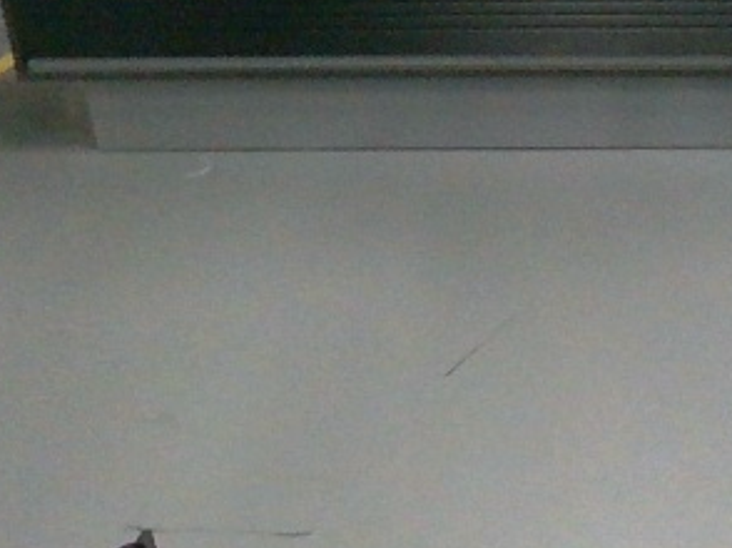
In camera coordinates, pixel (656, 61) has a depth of 170 cm.
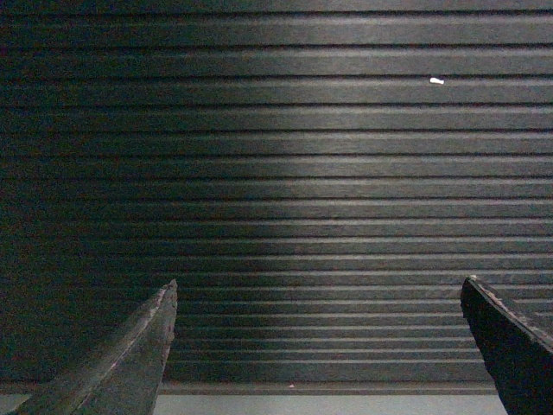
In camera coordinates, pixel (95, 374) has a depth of 7 cm.
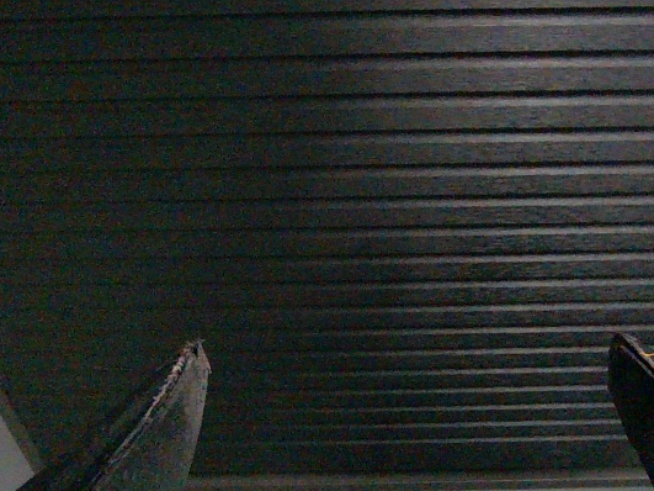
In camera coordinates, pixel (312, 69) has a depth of 28 cm.
